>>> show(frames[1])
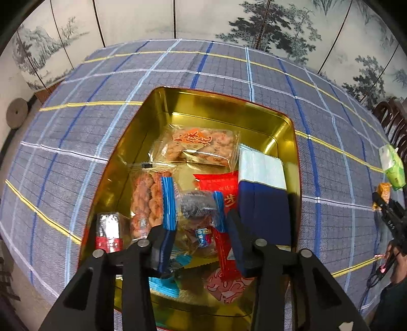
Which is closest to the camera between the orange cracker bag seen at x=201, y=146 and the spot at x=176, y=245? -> spot at x=176, y=245
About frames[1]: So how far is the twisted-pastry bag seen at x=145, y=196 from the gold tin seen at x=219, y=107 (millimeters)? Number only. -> 134
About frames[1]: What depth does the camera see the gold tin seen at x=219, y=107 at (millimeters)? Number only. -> 181
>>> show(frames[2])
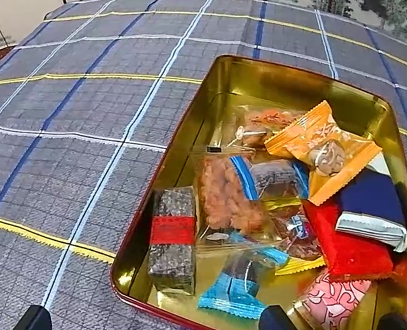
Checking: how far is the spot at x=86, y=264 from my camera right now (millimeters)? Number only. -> 190
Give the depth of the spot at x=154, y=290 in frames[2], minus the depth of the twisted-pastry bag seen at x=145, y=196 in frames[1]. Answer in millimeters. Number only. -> 38
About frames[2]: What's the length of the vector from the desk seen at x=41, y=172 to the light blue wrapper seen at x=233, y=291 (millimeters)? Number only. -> 205
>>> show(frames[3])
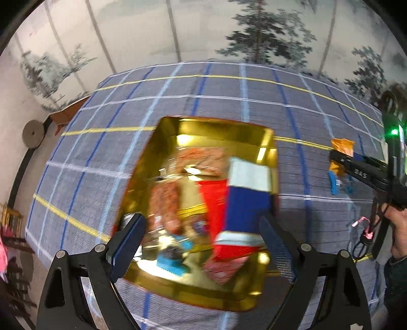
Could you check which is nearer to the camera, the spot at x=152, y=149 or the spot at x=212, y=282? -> spot at x=212, y=282
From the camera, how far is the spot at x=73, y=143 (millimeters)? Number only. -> 307
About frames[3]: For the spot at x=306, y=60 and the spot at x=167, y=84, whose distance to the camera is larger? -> spot at x=306, y=60
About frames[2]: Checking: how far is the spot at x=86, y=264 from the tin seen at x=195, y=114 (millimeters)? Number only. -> 143
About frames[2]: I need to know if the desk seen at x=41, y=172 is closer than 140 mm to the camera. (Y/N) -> N
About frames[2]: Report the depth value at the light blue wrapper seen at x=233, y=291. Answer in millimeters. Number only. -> 161
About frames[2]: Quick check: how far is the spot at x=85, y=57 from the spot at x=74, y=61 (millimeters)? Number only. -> 17
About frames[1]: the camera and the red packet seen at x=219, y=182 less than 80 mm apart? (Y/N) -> N
